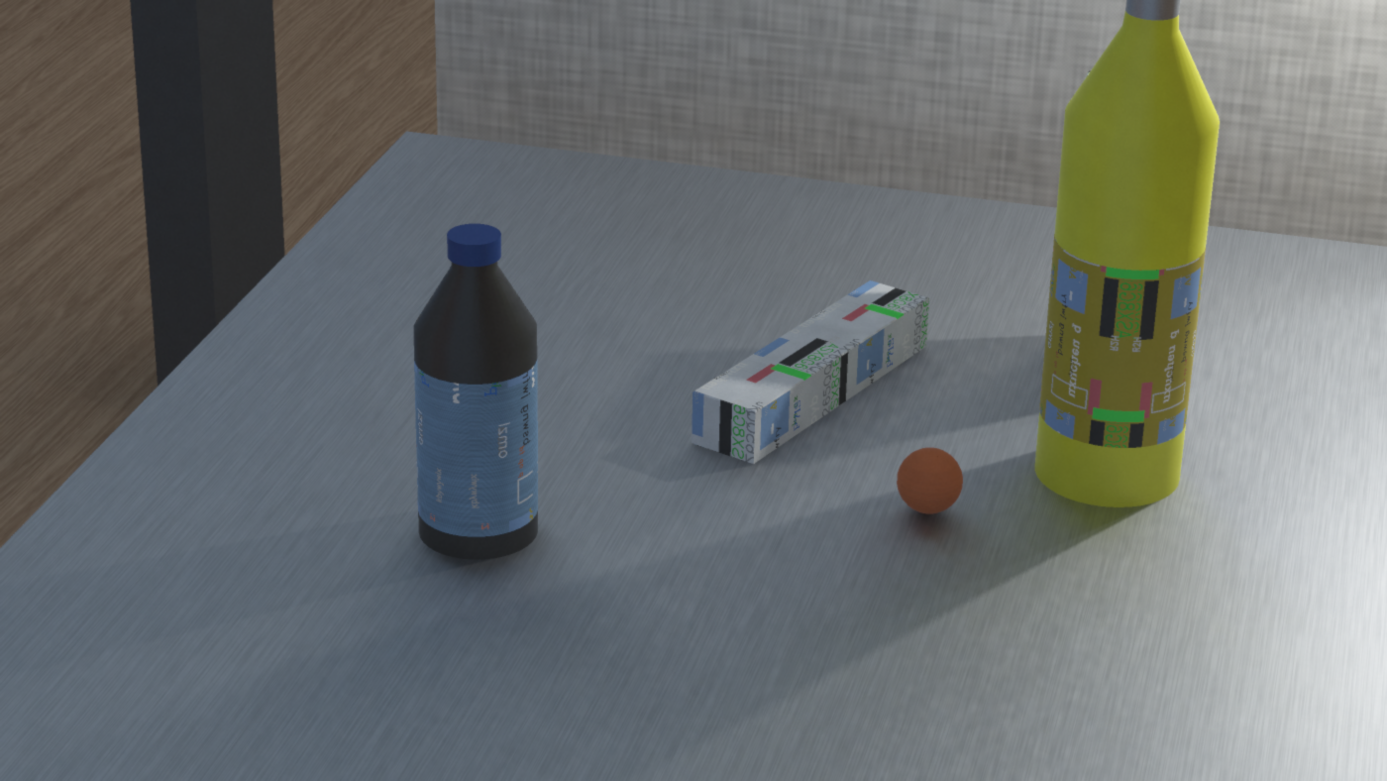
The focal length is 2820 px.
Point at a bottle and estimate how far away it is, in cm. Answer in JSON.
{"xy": [476, 406], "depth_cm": 157.0}
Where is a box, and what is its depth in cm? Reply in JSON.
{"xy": [808, 372], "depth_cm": 175.7}
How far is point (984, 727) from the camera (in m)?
1.470
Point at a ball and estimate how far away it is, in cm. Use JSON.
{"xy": [929, 480], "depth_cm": 165.0}
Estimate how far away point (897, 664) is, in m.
1.523
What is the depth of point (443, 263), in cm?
198.4
